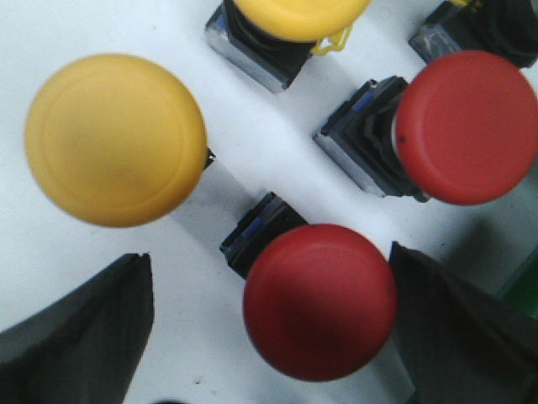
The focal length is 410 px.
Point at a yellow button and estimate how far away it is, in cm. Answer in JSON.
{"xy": [116, 142], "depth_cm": 8.9}
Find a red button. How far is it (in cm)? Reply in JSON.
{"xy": [320, 298], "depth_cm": 9.8}
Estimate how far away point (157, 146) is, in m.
0.090
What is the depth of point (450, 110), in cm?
10.1
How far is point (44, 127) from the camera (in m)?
0.087
